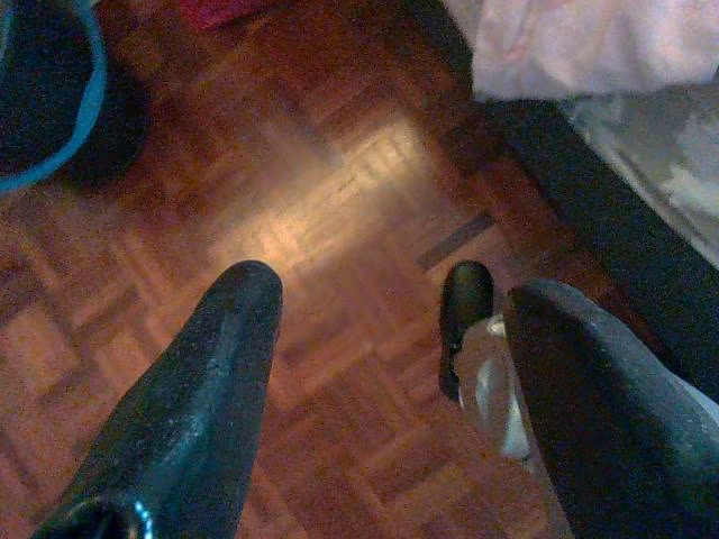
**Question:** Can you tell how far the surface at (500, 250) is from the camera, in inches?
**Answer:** 25.5 inches

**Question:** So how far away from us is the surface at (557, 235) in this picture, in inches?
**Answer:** 25.2 inches

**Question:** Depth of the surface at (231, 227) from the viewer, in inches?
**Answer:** 26.7 inches

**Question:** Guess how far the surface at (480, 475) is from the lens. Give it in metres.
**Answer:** 0.649 metres

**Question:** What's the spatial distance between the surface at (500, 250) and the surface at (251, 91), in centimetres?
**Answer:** 43.0 centimetres

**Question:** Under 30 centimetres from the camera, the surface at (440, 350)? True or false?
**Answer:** false

